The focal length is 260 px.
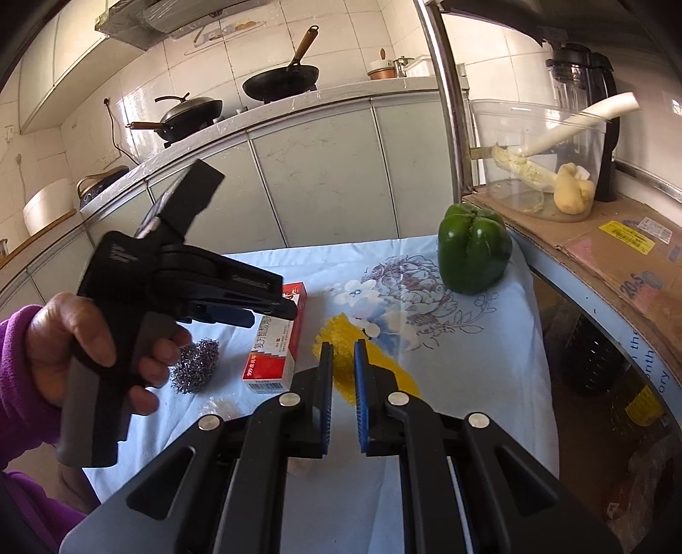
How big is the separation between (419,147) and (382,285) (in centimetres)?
69.3

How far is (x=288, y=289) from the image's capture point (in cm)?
30.4

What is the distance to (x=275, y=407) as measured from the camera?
0.237ft

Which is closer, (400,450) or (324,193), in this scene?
(400,450)

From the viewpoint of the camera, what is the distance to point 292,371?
228mm

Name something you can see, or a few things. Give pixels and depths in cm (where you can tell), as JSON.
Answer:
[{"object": "scourer", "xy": [196, 364], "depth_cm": 22.2}, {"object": "cardboard-topped shelf", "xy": [597, 252]}, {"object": "yellow foam net", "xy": [390, 364]}, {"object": "box", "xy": [277, 341], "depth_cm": 23.8}]

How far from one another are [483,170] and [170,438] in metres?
0.58

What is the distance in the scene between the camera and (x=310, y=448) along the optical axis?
64 mm

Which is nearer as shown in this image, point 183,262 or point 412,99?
point 183,262

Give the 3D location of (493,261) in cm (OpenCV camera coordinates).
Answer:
(14.1, -1.8, 21.4)

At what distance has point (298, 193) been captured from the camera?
2.628ft

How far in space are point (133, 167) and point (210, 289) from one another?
154.3 cm

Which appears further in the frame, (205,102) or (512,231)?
(205,102)

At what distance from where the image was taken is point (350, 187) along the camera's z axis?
82.1 centimetres

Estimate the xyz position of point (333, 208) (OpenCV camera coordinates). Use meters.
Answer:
(-0.027, -0.241, 0.849)

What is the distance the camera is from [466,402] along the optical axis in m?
0.17

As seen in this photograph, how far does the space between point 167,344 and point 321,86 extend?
1.38 metres

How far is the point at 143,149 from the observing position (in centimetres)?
101.0
